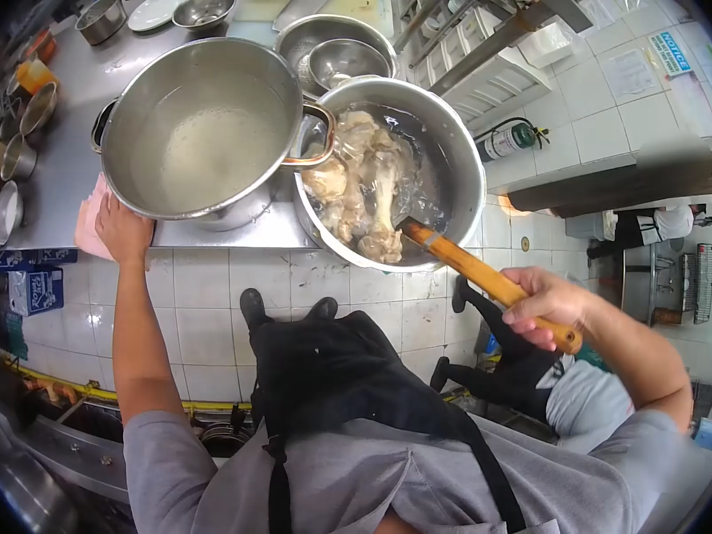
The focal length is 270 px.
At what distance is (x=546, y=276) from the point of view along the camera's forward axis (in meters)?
0.26

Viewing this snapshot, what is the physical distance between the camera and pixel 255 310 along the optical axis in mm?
1247

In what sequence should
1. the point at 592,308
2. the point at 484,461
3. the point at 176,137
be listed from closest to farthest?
1. the point at 484,461
2. the point at 592,308
3. the point at 176,137

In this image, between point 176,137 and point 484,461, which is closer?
point 484,461

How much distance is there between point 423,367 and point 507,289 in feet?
4.63

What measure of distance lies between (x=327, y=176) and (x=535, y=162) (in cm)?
140.4

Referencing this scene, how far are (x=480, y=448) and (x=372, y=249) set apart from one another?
0.29 m

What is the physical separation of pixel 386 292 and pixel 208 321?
0.95 metres

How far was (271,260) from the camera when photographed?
4.221ft

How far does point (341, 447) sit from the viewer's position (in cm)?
21.5

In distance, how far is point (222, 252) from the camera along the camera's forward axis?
1213mm

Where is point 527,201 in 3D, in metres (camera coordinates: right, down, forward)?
(1.338, -0.506, 1.784)

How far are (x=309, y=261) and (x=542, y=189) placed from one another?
6.197 feet

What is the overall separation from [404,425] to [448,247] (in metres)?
0.23

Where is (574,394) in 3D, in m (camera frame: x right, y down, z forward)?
(0.763, 0.449, 0.645)

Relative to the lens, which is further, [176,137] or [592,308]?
[176,137]

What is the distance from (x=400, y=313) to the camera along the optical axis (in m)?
1.51

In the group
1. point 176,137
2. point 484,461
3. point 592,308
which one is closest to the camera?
point 484,461

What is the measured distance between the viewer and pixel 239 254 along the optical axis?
122.8 cm

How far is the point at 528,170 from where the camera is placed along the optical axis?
1257 millimetres

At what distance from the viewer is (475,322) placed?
169.3cm

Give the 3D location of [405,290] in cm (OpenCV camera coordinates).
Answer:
(27.8, 13.1, 151.5)
